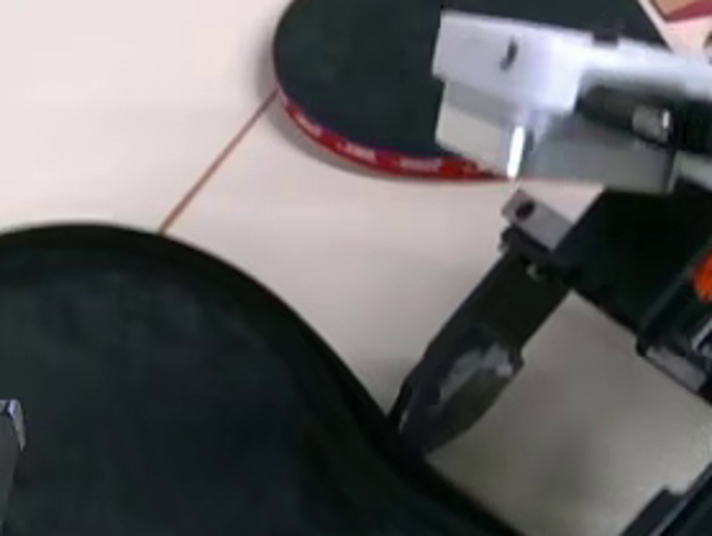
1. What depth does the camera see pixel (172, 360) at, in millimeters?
about 303 mm
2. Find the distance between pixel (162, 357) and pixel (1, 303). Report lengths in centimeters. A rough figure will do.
about 6 cm
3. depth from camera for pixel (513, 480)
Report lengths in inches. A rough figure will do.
about 11 in
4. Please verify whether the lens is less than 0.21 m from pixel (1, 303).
no
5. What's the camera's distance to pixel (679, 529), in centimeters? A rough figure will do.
about 21 cm
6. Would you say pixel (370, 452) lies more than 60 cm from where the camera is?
no
